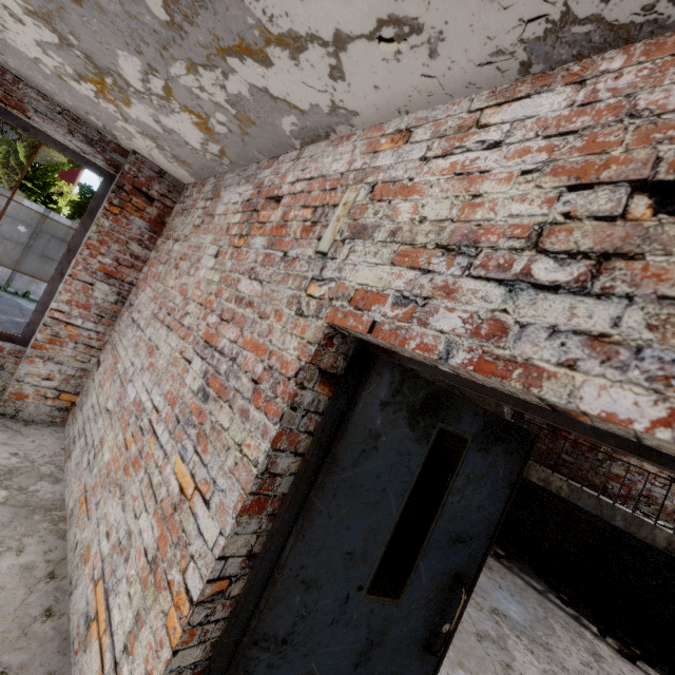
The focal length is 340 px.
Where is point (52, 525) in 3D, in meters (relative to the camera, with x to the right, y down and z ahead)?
(-2.18, 1.44, 2.57)

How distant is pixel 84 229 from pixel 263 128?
9.74 feet

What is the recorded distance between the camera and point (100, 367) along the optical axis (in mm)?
3715

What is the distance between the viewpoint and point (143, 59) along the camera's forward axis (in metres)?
2.02

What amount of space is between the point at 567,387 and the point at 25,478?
13.2 feet

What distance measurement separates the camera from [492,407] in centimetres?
674

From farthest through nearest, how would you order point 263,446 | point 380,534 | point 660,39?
point 380,534
point 263,446
point 660,39

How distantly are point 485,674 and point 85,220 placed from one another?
6207 mm

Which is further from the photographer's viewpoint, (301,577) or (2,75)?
(2,75)

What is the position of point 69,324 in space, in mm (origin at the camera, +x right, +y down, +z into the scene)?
(-2975, -146, 3740)

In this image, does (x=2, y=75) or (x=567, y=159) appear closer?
(x=567, y=159)

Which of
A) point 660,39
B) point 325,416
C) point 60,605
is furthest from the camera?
point 60,605

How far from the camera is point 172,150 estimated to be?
3.22 m

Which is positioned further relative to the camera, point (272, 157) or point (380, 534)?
point (272, 157)

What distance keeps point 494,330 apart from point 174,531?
1.66m

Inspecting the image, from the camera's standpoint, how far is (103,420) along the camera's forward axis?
2.95m

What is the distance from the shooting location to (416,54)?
1229 millimetres

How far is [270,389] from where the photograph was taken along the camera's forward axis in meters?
1.48

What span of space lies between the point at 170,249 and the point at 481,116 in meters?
3.21

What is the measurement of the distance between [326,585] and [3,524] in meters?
2.48

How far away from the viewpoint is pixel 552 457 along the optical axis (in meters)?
8.16

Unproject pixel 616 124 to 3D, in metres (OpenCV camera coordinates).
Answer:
(0.72, -0.55, 0.88)

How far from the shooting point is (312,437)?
1481 mm
